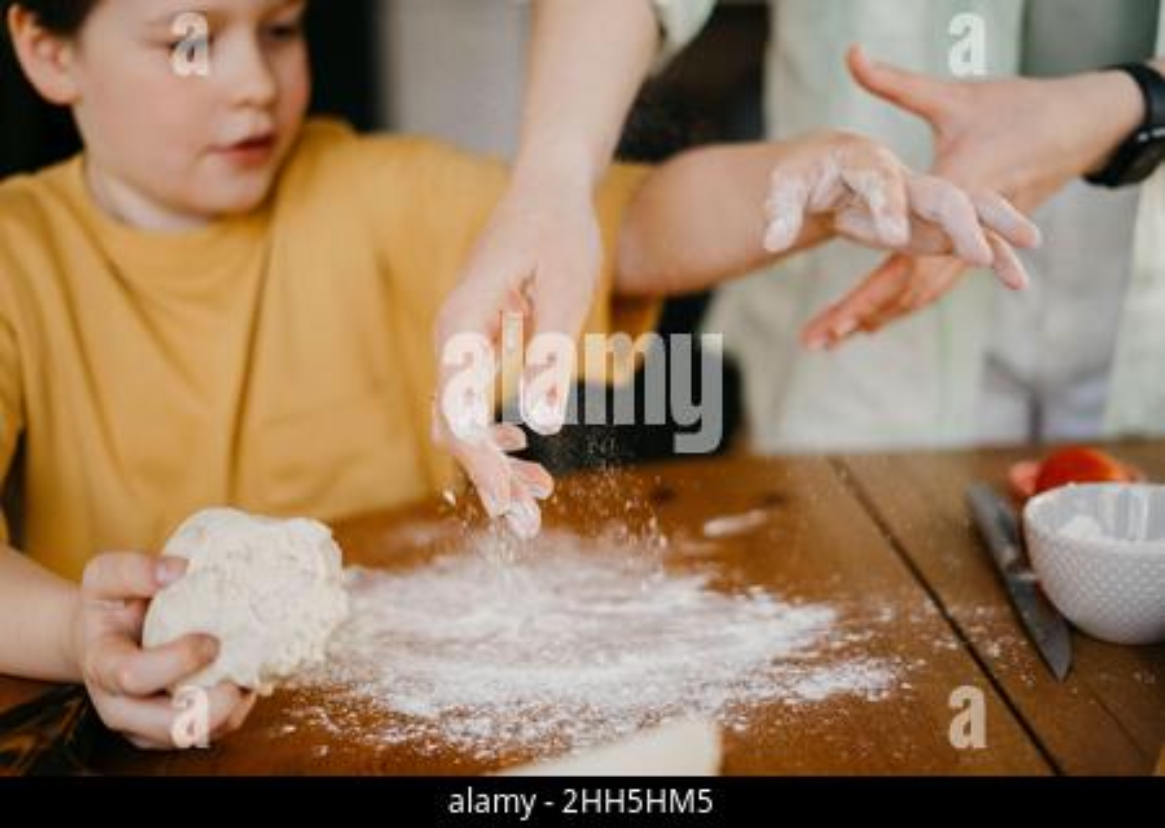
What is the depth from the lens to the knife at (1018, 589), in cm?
80.7
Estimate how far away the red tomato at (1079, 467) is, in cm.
89.6
